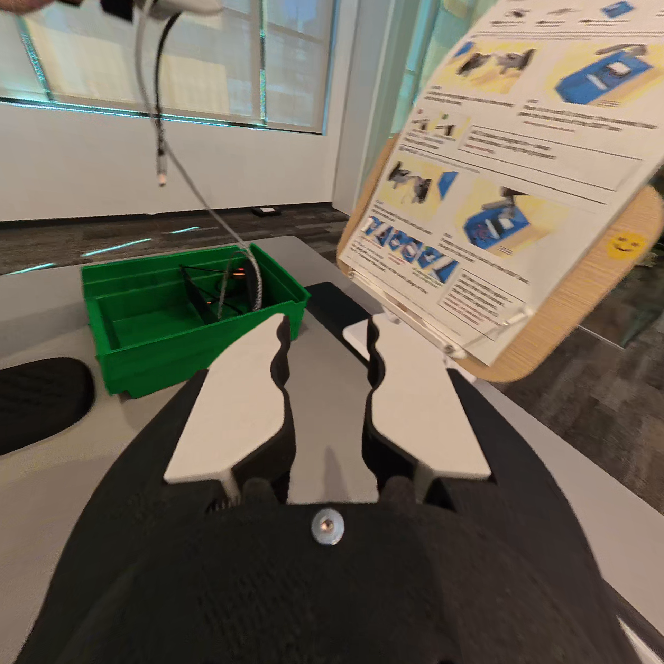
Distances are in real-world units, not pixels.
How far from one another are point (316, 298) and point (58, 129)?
2554 millimetres

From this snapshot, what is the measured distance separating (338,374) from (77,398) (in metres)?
0.356

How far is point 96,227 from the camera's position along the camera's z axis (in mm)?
2230

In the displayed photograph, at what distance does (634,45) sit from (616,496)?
0.522 m

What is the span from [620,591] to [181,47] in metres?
3.283

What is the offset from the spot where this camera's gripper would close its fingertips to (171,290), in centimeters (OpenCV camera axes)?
(-29.6, -7.0, 37.1)

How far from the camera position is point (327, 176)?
132.46 inches

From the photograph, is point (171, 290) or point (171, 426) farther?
point (171, 290)

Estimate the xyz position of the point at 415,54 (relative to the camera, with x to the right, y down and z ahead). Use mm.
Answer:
(970, -3237, 3249)

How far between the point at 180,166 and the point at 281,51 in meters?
1.356

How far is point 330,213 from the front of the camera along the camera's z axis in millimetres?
3444

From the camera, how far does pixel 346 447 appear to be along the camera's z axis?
0.377 m

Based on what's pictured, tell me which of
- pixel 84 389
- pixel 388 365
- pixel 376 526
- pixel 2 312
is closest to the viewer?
pixel 376 526

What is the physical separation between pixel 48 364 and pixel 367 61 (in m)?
3.554

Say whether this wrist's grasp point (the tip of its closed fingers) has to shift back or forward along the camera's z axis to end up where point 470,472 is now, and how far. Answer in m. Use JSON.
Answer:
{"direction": "back", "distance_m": 0.082}

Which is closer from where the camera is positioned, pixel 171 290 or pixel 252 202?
pixel 171 290

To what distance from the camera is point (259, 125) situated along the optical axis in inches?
104.52

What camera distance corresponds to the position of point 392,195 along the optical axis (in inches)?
16.36

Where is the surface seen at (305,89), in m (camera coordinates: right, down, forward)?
(-0.256, -2.376, 2.732)

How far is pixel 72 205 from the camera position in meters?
2.138

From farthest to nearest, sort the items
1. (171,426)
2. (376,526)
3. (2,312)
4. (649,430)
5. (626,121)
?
(649,430) → (2,312) → (626,121) → (171,426) → (376,526)

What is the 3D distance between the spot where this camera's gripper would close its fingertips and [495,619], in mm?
118

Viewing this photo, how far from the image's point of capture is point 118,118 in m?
2.024

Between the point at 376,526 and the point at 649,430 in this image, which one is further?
the point at 649,430

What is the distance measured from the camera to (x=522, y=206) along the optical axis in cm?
30.4

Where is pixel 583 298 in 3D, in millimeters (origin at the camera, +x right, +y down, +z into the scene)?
(248, -33, 275)

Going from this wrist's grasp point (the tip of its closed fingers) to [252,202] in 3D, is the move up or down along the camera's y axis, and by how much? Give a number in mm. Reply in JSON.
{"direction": "up", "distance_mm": 1378}
